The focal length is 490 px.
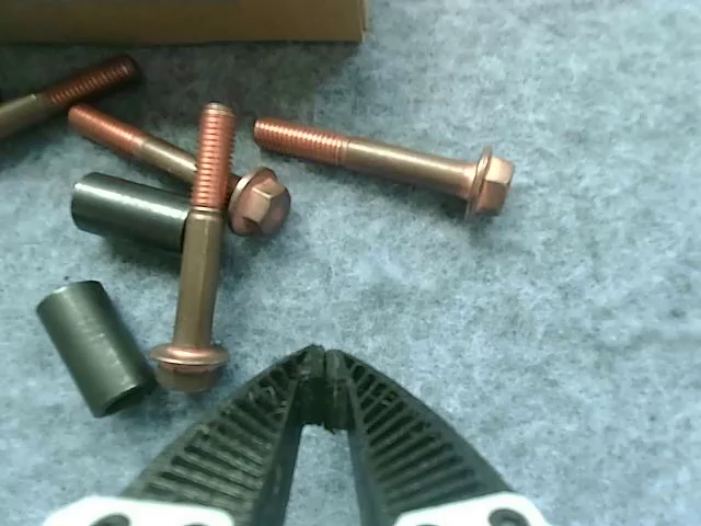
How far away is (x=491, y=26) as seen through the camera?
0.152m

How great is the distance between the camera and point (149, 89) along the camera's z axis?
0.158 m

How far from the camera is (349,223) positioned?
146 mm

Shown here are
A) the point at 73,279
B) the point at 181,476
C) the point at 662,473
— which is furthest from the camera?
the point at 73,279

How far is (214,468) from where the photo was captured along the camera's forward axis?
0.084 metres

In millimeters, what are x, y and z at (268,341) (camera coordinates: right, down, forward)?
(-27, 22, 142)

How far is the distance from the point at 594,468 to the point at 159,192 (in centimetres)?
13.9

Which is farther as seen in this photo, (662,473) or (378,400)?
(662,473)

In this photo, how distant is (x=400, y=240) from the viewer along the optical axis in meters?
0.144

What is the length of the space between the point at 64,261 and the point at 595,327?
0.156 metres

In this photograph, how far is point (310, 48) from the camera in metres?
0.155

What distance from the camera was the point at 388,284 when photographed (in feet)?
0.466

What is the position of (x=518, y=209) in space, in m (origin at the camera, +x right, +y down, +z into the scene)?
(0.045, -0.016, 0.142)

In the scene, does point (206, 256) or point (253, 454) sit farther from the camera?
point (206, 256)

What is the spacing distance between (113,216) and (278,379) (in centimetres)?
6.7

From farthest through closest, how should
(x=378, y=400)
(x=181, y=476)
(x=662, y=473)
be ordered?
(x=662, y=473) → (x=378, y=400) → (x=181, y=476)

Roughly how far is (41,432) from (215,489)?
0.094 m

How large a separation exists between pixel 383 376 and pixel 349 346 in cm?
3.0

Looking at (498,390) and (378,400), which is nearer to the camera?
(378,400)

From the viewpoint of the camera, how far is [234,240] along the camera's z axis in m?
0.148

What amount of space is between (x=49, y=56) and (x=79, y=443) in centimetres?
12.3

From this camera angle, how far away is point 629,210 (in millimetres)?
140

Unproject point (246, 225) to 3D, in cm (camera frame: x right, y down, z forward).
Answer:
(-3.2, -1.1, 13.6)
